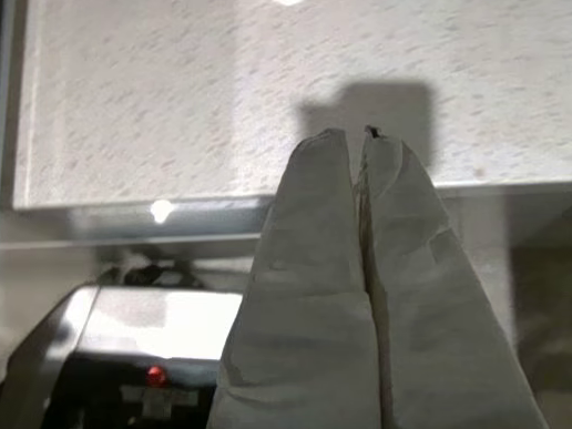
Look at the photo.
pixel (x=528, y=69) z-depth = 38.5 cm
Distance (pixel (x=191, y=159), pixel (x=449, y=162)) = 14.1 cm
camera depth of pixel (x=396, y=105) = 39.0 cm
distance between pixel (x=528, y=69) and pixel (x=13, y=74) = 29.2 cm
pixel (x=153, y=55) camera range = 40.8 cm
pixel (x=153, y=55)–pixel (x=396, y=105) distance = 14.1 cm
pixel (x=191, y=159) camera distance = 39.9 cm
